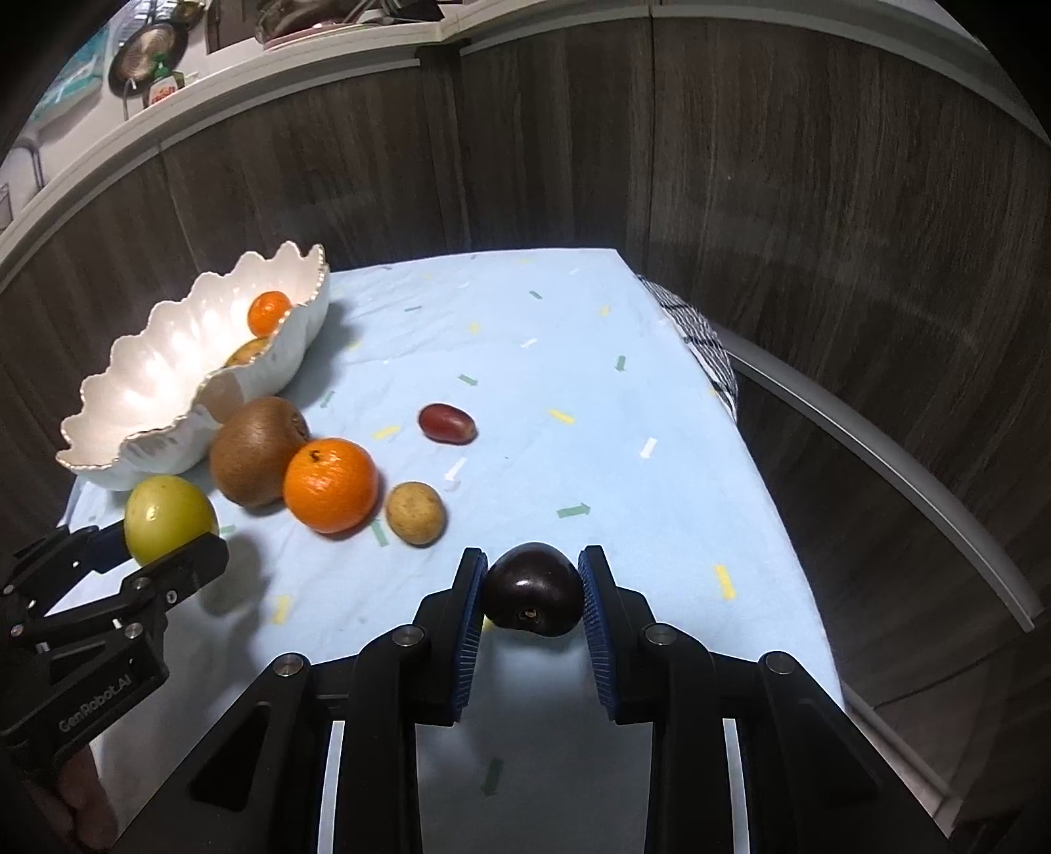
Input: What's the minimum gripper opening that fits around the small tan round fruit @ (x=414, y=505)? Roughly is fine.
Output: A grasp on the small tan round fruit @ (x=414, y=505) requires a jaw opening of about 1 inch.
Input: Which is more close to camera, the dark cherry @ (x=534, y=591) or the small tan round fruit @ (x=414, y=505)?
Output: Measured from the camera, the closer of the dark cherry @ (x=534, y=591) and the small tan round fruit @ (x=414, y=505) is the dark cherry.
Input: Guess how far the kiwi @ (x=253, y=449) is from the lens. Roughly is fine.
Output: Looking through the camera, the kiwi @ (x=253, y=449) is about 7 inches away.
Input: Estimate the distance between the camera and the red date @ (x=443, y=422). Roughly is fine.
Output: The distance between the lens and the red date @ (x=443, y=422) is 8 inches.
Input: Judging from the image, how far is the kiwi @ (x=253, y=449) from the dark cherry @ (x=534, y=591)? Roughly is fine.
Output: Between the kiwi @ (x=253, y=449) and the dark cherry @ (x=534, y=591), the distance is 6 inches.
